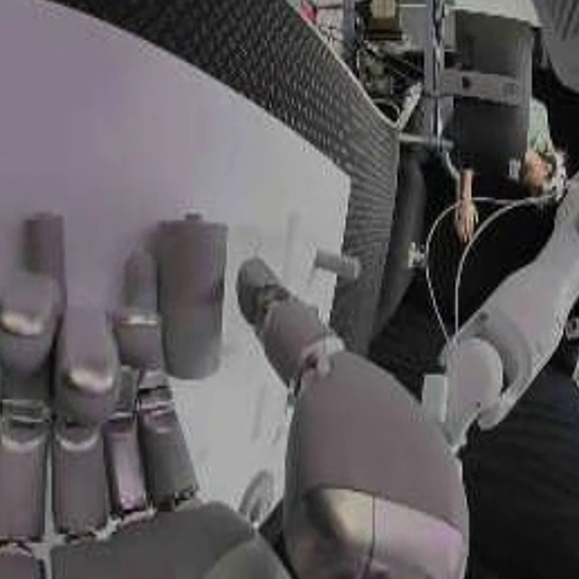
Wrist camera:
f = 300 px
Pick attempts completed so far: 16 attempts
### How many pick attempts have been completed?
16 attempts have been completed.

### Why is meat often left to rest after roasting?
Resting helps the meat hold on to its juices when it is cut.

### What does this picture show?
A grey robotic hand reaches over a pale, smooth surface with small cylindrical objects on it, while another robot arm, cables and part of a person appear in the background.

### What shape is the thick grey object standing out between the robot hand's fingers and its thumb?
It is roughly cylindrical.

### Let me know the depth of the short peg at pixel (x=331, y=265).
Around 29.2 cm.

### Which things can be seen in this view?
Robot hand, pale surface, cylinders, robot arm, cables, a person

